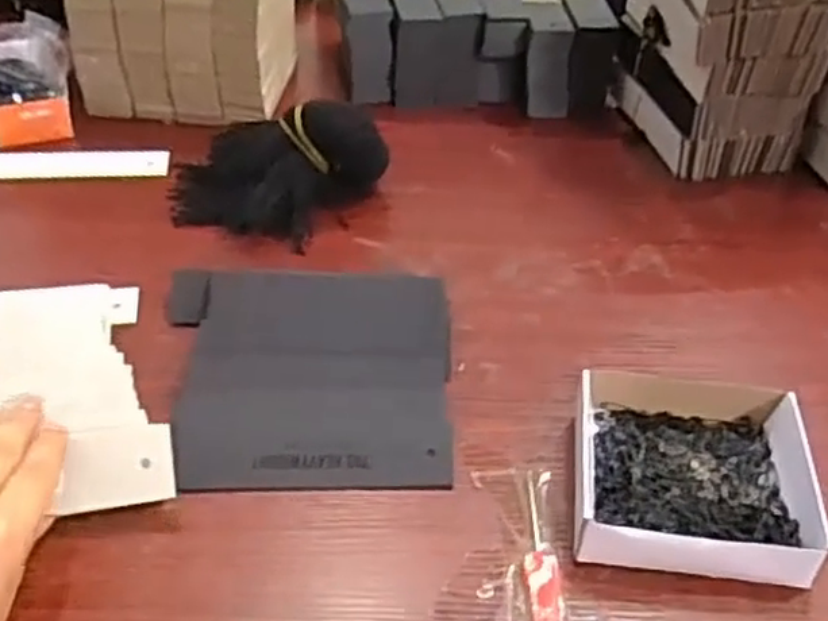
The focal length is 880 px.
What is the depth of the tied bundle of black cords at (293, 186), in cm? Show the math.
Opposite edges: (194, 227), (346, 103)
Physical size: about 12.5 cm
Size in the image = sqrt((346 - 194)^2 + (227 - 103)^2) = 196 px
Distance = focal length * physical size / size in the image = 880 * 12.5 / 196 = 56.1 cm
